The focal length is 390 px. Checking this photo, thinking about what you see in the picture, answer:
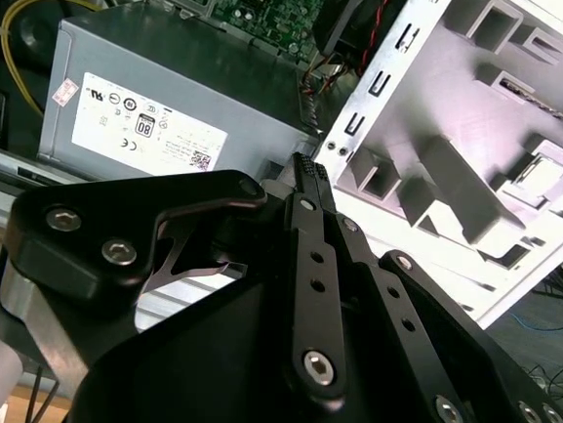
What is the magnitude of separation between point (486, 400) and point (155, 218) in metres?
0.08

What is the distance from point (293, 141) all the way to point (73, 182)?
0.13 metres

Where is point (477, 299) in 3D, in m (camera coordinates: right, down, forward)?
(0.249, 0.111, 0.494)

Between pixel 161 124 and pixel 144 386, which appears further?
pixel 161 124

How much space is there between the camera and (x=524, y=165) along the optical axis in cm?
37.5

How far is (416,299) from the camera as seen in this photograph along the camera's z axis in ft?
0.35

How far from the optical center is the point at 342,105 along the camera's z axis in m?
0.19

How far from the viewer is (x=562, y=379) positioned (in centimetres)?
201.3

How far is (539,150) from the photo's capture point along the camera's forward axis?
361mm

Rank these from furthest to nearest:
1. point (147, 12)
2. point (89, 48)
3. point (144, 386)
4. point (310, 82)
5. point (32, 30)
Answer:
point (32, 30) > point (310, 82) > point (147, 12) > point (89, 48) > point (144, 386)

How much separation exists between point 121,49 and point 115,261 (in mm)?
151

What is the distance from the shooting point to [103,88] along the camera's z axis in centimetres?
19.4

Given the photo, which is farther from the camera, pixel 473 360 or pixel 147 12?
pixel 147 12

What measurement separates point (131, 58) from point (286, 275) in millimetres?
155

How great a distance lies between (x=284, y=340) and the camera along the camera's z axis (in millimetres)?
66

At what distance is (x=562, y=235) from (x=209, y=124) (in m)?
0.43

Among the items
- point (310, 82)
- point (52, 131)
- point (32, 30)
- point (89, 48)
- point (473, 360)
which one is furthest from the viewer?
point (32, 30)

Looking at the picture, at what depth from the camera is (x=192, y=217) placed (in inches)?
3.88

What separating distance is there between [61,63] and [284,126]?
116 mm

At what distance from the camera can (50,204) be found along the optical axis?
77 mm

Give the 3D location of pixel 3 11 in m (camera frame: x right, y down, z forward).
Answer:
(-0.226, -0.163, 0.303)

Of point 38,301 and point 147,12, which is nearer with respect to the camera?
point 38,301

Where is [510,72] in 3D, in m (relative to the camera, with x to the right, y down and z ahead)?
(0.200, -0.121, 0.334)
